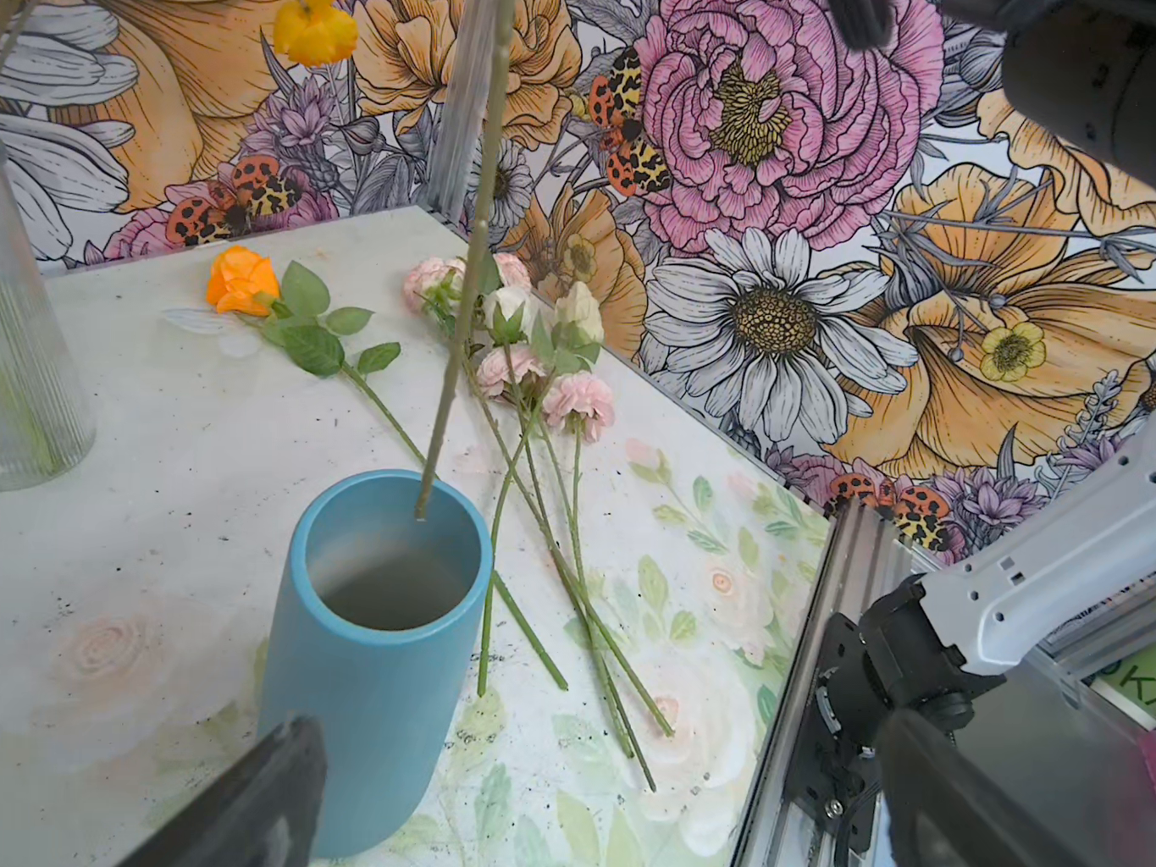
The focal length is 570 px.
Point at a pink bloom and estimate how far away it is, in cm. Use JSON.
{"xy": [582, 395], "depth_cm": 59.1}
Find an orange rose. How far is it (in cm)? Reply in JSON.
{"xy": [243, 272], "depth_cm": 53.1}
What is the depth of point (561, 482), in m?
0.56
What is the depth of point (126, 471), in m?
0.41
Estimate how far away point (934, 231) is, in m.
0.60
